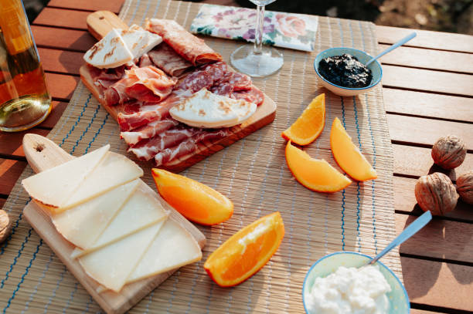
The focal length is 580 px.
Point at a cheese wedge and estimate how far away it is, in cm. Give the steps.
Location: (129, 219)
Edges: (73, 258), (157, 198)
Size in the image = √((157 - 73)² + (258 - 198)²) = 103 px
Actual size ≈ 10.2 cm
Depth = focal length × actual size / size in the image = 580 × 10.2 / 103 = 57.4 cm
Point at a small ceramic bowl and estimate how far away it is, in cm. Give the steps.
Location: (361, 59)
Edges: (314, 65), (382, 76)
Size in the image = √((382 - 314)² + (76 - 65)²) = 69 px
Actual size ≈ 8.9 cm
Depth = focal length × actual size / size in the image = 580 × 8.9 / 69 = 74.8 cm
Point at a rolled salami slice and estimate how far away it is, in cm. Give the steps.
Location: (183, 42)
Edges: (148, 19), (221, 60)
Size in the image = √((221 - 148)² + (60 - 19)²) = 84 px
Actual size ≈ 11.0 cm
Depth = focal length × actual size / size in the image = 580 × 11.0 / 84 = 76.0 cm
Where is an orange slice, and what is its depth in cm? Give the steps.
Location: (192, 198)
Edges: (151, 173), (229, 217)
Size in the image = √((229 - 151)² + (217 - 173)²) = 90 px
Actual size ≈ 9.3 cm
Depth = focal length × actual size / size in the image = 580 × 9.3 / 90 = 59.9 cm
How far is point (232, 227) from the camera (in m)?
0.616
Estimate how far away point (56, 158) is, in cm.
64.0
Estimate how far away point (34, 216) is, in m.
0.600
